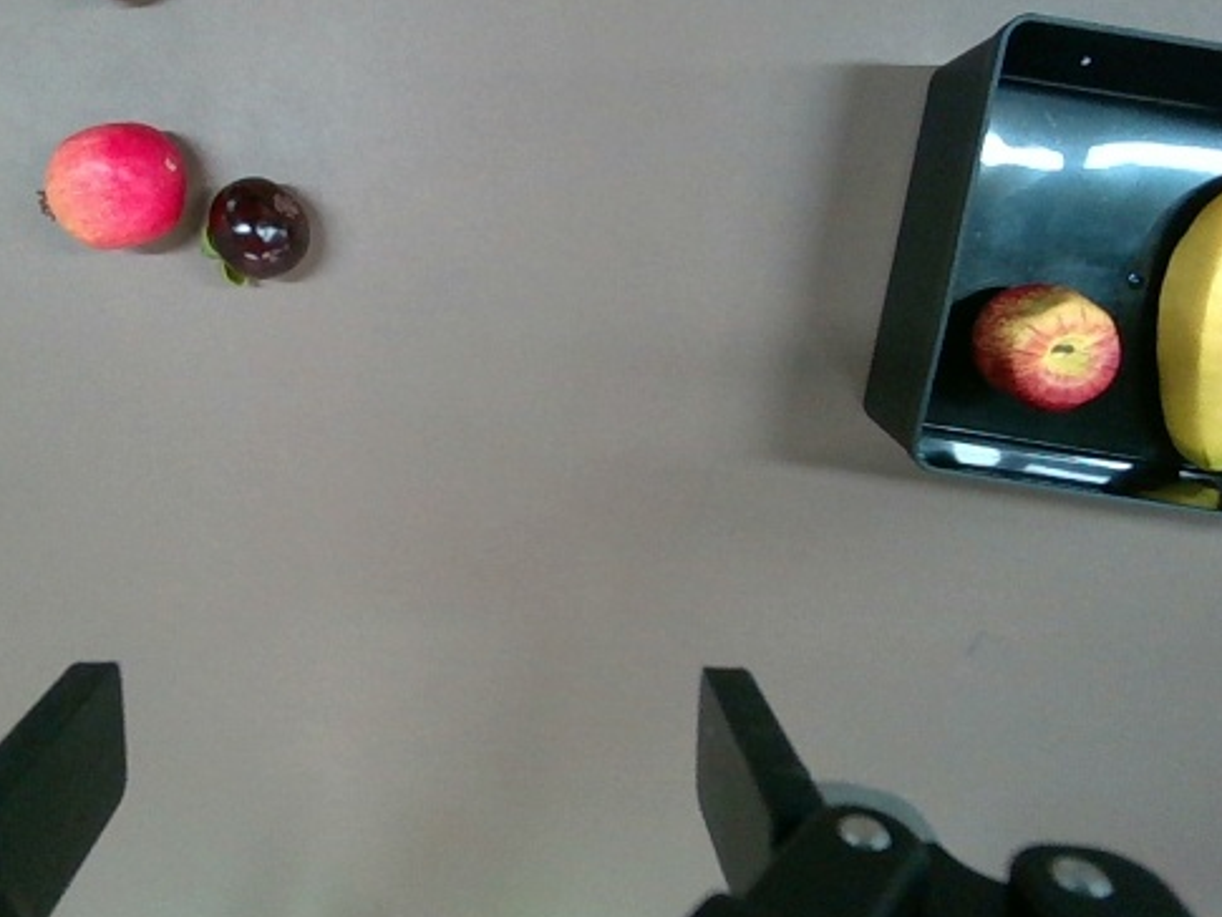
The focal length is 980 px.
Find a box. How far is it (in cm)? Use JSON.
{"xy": [933, 265], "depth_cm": 53.5}
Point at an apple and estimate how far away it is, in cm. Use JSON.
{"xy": [1046, 348], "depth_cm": 54.7}
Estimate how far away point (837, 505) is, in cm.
63.0
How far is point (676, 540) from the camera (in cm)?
63.6
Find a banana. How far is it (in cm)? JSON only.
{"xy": [1215, 311], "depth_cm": 56.6}
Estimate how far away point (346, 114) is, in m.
0.607
